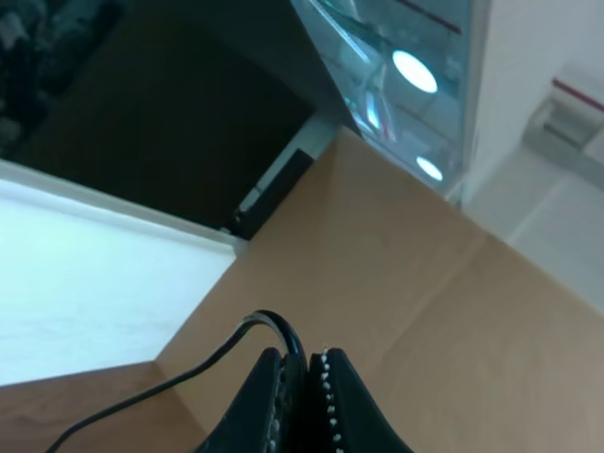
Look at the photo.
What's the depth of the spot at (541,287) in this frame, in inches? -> 29.6 in.
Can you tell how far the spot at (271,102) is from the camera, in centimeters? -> 87.0 cm.
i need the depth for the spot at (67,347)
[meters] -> 0.757 m.
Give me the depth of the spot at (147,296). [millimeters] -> 844 mm.
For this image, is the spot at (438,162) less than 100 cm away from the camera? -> No.
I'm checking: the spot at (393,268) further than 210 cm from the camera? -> No.
